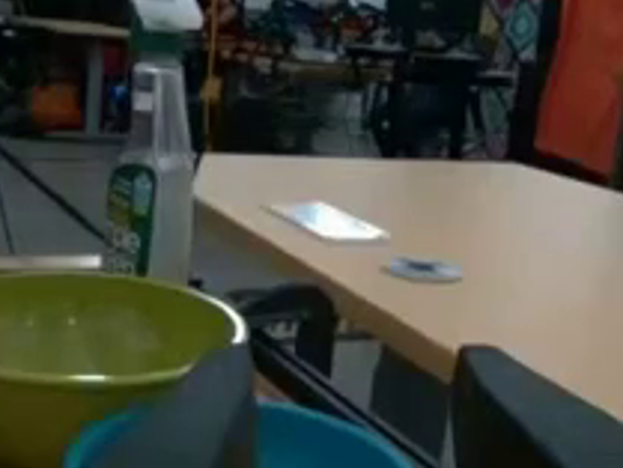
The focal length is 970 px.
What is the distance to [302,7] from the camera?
15.413 feet

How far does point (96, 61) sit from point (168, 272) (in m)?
4.708

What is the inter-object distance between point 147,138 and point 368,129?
369.4 centimetres

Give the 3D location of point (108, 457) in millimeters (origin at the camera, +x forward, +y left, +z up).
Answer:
(76, 16, -18)

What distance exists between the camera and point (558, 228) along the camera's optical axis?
115.1 cm

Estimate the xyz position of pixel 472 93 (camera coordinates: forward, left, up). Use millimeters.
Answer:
(4074, -663, 585)

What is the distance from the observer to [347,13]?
4605mm

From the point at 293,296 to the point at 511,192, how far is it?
65.7 cm

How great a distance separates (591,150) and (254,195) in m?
2.836

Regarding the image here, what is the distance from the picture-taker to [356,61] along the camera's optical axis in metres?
4.295

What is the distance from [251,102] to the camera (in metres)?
4.267

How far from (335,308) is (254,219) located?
0.791 feet

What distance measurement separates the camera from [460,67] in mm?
4013

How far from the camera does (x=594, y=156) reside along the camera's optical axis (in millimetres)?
3725

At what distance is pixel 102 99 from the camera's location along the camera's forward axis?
5.179 metres

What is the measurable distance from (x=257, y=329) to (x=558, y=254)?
1.307 feet

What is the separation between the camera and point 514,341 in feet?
2.362

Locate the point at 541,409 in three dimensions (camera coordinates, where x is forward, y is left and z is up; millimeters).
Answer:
(89, -21, -16)
